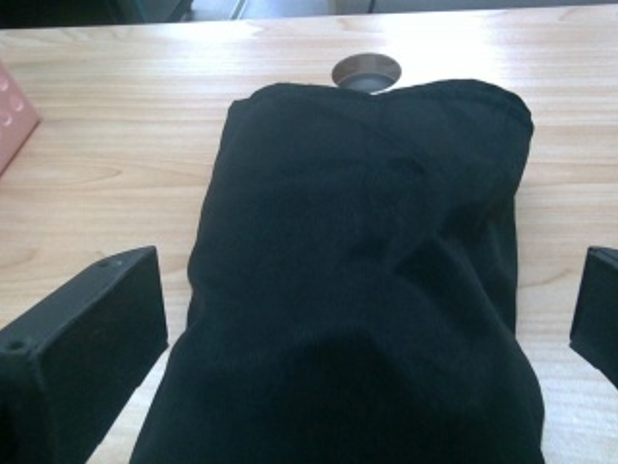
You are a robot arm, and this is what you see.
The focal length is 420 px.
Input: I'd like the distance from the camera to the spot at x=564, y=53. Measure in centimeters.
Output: About 28.7 centimeters
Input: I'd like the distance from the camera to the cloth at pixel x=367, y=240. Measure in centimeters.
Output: About 14.2 centimeters
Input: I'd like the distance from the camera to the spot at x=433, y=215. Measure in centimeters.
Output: About 14.4 centimeters
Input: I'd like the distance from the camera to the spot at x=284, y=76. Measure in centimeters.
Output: About 31.0 centimeters
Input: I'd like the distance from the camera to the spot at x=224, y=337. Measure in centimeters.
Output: About 13.6 centimeters
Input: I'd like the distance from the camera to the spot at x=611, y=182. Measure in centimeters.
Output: About 21.5 centimeters
